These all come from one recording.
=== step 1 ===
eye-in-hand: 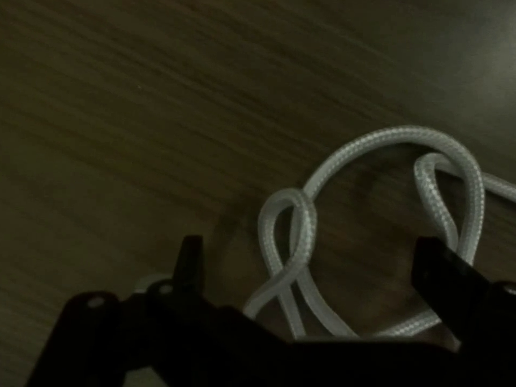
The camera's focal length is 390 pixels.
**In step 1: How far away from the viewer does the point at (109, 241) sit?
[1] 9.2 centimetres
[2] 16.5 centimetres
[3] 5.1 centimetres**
2

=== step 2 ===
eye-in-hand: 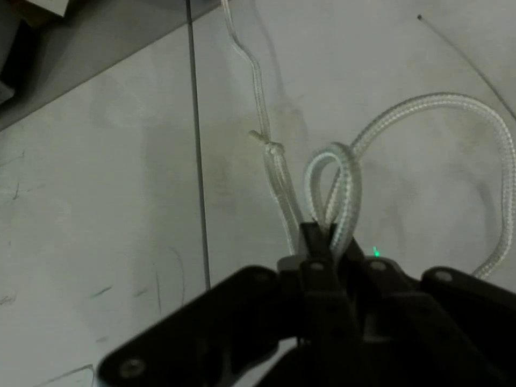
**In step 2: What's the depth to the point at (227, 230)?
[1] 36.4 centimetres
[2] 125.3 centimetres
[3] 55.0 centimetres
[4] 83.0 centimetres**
1

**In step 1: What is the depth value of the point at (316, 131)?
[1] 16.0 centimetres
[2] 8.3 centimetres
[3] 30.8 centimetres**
1

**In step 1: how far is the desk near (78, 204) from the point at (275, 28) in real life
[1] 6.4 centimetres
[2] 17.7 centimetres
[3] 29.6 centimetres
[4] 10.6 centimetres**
4

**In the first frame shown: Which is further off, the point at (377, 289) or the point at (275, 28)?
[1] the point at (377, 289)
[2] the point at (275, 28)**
1

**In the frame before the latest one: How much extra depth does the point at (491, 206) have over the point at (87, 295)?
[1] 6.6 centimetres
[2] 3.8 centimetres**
1

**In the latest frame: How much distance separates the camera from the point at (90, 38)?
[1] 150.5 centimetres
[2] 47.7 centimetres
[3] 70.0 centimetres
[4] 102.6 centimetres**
3

